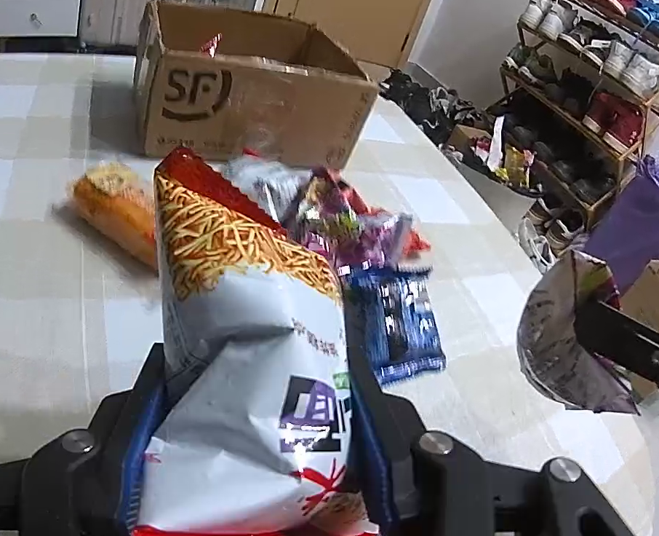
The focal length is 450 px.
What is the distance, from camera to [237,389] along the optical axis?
3.61 inches

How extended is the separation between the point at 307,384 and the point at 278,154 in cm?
37.1

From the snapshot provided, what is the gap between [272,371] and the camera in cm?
9.4

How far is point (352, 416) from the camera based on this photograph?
0.329 feet

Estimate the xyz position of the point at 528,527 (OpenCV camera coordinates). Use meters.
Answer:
(0.039, 0.049, 0.069)

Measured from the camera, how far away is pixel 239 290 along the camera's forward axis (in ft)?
0.33

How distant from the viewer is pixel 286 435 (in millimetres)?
88

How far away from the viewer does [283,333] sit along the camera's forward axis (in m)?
0.10

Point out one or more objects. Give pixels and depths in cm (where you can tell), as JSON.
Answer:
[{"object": "orange pack", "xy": [119, 213], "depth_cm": 30.1}, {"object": "shoe rack", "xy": [591, 75]}, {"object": "open SF cardboard box", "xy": [249, 89], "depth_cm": 37.8}, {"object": "blue pack", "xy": [401, 322]}]

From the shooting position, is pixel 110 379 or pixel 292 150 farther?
pixel 292 150

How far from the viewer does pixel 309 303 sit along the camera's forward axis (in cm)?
11.0

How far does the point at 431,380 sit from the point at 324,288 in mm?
268

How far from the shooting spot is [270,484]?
0.08 m

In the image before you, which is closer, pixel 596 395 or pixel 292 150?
pixel 596 395

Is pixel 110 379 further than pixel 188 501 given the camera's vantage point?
Yes

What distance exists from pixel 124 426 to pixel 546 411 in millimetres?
410

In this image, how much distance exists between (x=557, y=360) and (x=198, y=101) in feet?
1.14

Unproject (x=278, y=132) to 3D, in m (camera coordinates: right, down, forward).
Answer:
(-0.047, -0.129, 0.418)
